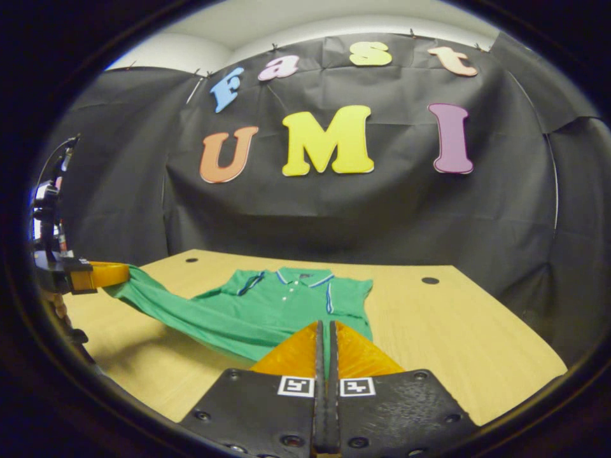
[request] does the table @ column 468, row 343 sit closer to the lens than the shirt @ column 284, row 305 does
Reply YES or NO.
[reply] YES.
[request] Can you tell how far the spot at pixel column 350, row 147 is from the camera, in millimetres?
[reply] The spot at pixel column 350, row 147 sits about 654 mm away.
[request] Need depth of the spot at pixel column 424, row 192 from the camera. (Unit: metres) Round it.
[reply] Close to 0.58 m.
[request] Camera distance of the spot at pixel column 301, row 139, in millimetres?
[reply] 718 mm or so.
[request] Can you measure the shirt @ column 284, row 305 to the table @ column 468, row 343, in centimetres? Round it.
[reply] The distance is about 39 cm.
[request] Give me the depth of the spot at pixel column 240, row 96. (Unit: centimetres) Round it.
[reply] 81 cm.
